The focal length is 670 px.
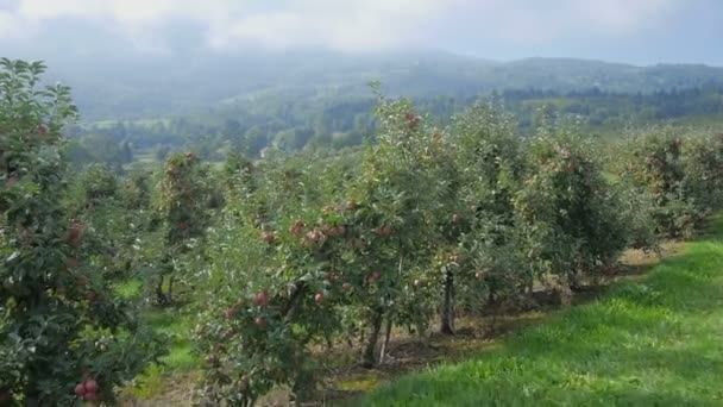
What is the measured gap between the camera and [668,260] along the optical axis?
18656 mm

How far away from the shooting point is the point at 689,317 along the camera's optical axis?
11938 mm

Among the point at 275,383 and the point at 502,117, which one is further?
the point at 502,117

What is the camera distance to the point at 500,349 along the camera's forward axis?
33.6 ft

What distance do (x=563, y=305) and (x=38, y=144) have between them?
436 inches

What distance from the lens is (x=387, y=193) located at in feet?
26.2

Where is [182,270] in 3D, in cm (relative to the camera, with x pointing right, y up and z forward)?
(-233, -87, 869)

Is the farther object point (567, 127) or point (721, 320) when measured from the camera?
point (567, 127)

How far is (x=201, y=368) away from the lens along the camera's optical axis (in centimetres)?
759

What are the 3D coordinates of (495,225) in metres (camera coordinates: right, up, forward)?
(2.31, -0.38, 11.52)

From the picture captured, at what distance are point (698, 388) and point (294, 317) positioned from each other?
4.95 meters

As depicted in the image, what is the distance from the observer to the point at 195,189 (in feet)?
59.6

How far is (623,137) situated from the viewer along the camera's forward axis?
28141mm

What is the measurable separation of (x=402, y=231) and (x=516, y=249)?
477 cm

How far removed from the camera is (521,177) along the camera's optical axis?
1405 centimetres

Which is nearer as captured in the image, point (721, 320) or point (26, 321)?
point (26, 321)

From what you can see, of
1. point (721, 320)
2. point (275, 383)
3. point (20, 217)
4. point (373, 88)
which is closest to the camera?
point (20, 217)

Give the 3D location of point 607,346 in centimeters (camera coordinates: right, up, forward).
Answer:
(363, -212, 988)

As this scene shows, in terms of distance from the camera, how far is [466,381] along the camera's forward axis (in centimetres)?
819

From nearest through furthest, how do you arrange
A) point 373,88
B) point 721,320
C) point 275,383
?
1. point 275,383
2. point 373,88
3. point 721,320

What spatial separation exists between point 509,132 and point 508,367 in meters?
7.11

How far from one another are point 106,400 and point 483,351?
20.7 feet

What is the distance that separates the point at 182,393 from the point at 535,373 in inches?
197
